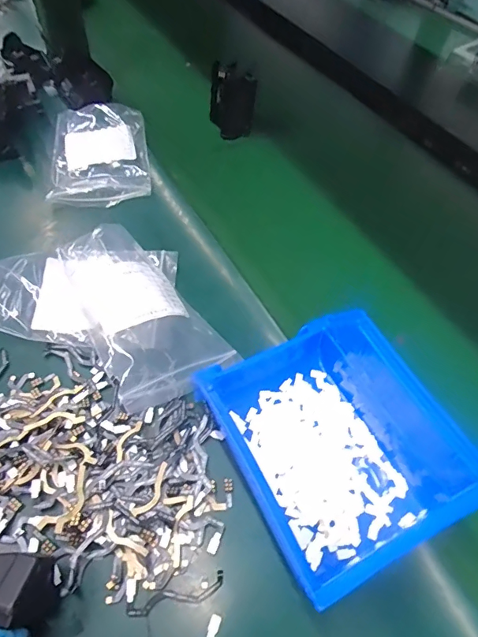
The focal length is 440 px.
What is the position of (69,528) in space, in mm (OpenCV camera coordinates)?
(-98, 122, 253)

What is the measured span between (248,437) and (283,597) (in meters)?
0.09

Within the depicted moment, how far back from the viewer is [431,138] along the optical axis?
518 mm

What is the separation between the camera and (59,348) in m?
0.33

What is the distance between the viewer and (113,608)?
237mm

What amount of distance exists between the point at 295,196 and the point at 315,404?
0.897ft

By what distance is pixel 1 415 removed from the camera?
0.958 feet

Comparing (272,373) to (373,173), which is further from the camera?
(373,173)

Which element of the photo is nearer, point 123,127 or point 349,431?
point 349,431

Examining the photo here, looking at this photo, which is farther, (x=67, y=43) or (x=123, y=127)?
(x=67, y=43)

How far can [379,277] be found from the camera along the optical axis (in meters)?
0.40

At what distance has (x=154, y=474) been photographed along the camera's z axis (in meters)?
0.27

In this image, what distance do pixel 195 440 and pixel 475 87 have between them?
653 millimetres

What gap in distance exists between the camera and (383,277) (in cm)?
40.0

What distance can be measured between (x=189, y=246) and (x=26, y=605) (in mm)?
266

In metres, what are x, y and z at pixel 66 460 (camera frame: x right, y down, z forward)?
(-0.109, 0.090, 0.276)

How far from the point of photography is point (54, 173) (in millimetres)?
447

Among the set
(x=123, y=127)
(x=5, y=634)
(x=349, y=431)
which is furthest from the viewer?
(x=123, y=127)

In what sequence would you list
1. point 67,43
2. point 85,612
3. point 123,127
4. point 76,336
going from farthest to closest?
point 67,43 → point 123,127 → point 76,336 → point 85,612

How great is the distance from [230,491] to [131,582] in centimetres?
7.3

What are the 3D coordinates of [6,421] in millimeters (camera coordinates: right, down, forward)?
(-153, 68, 289)

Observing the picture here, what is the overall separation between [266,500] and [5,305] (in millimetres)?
247

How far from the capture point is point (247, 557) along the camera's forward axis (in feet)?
0.82
